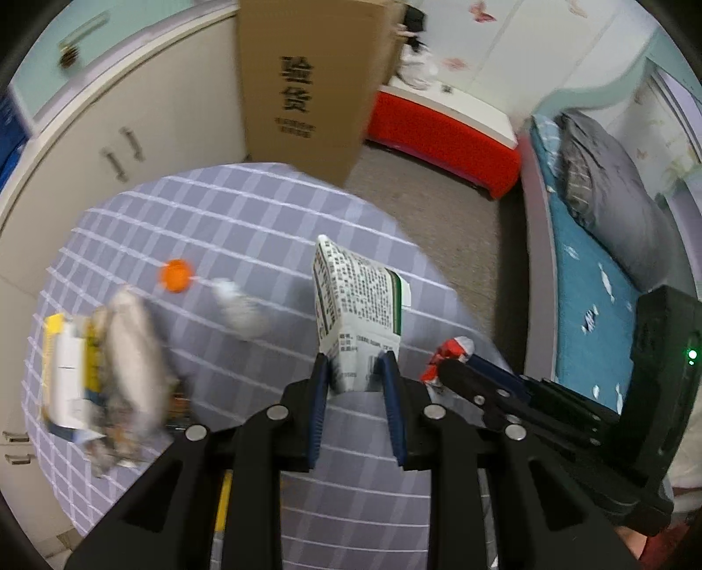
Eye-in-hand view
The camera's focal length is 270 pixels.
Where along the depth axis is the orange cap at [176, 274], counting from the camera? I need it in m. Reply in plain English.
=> The depth of the orange cap at [176, 274] is 0.201 meters.
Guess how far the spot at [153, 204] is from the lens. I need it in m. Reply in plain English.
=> The depth at the spot at [153, 204] is 0.229 meters.
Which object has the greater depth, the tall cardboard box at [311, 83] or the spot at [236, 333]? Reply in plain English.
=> Of the tall cardboard box at [311, 83] and the spot at [236, 333], the camera is farther from the tall cardboard box at [311, 83].
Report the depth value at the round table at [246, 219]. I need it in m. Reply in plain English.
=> The depth at the round table at [246, 219] is 0.242 meters.
